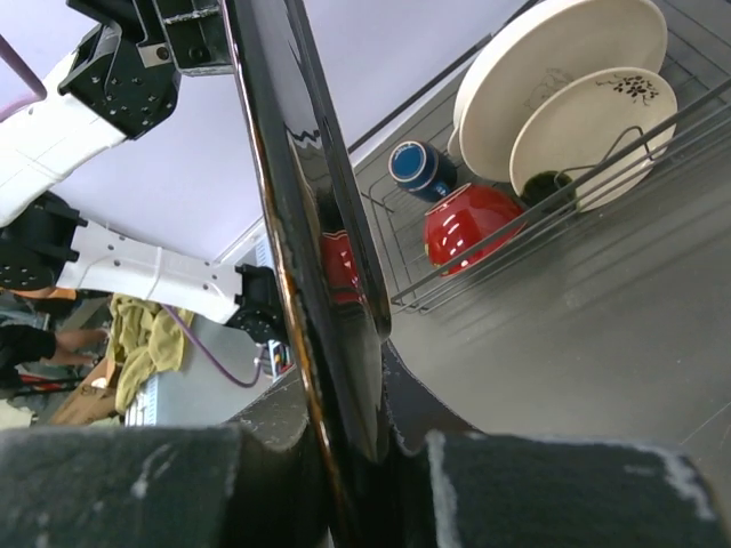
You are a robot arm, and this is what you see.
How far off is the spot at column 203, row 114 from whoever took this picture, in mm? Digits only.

714

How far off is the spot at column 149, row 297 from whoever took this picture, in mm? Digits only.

517

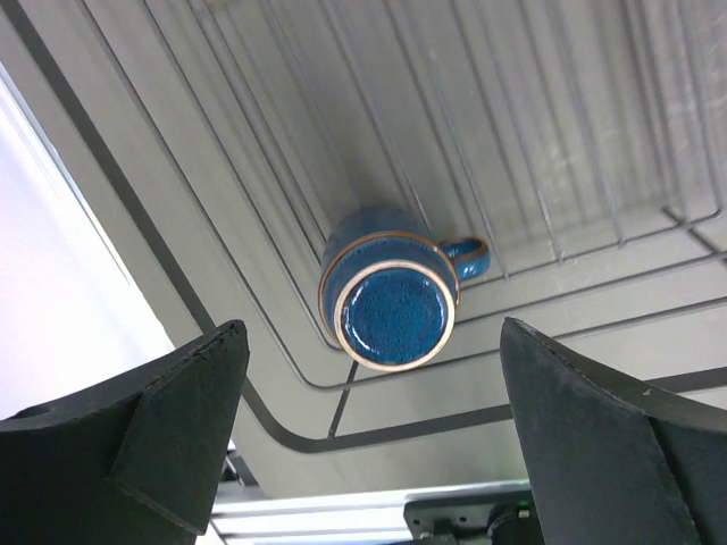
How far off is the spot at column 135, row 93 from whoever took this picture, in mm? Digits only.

273

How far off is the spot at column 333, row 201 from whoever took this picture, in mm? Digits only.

274

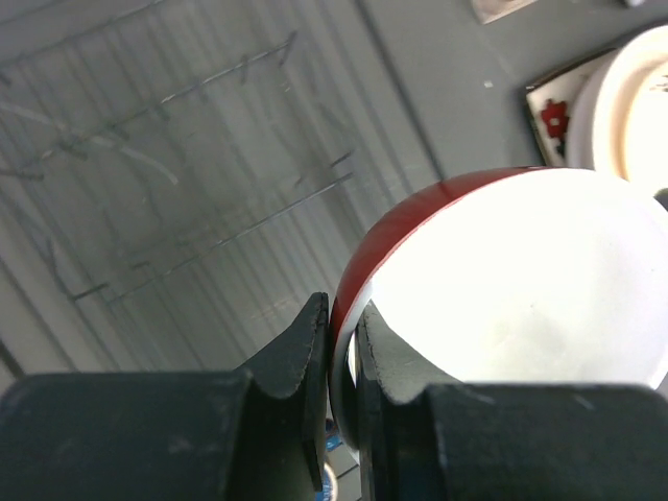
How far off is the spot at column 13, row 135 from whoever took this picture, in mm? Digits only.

287

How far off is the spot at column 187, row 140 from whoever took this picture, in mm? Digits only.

313

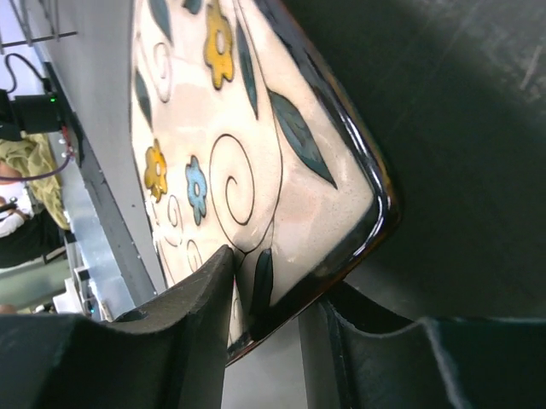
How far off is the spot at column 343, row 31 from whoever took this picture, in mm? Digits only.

112

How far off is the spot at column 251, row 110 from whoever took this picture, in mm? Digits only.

119

